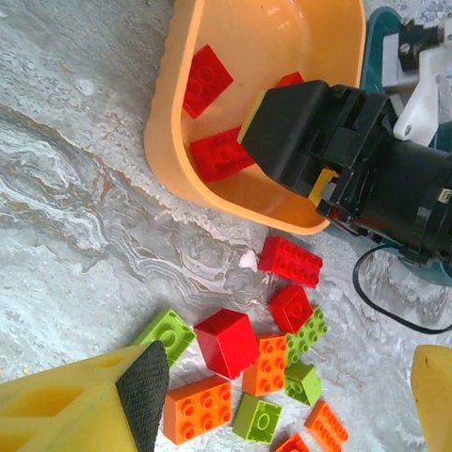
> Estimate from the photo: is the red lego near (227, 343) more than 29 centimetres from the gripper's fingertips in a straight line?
No.
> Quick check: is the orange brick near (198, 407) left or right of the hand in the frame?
Left.
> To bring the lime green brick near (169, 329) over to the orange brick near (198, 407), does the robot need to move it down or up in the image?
Down.
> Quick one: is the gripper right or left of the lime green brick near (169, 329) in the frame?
Right.
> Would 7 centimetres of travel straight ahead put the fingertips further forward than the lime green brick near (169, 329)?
No.
